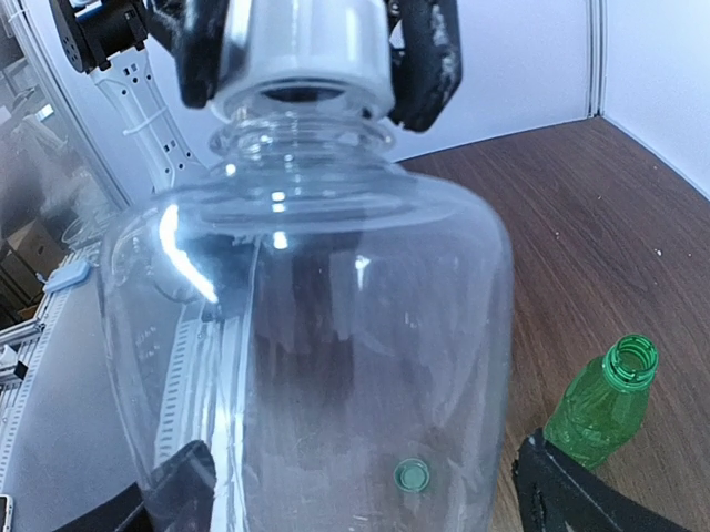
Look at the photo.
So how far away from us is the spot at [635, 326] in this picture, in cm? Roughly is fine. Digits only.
32
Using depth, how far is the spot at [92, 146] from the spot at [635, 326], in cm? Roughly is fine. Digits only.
89
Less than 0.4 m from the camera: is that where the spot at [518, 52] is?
no
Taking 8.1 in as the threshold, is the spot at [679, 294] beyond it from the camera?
yes
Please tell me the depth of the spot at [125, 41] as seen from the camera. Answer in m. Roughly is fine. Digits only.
0.31
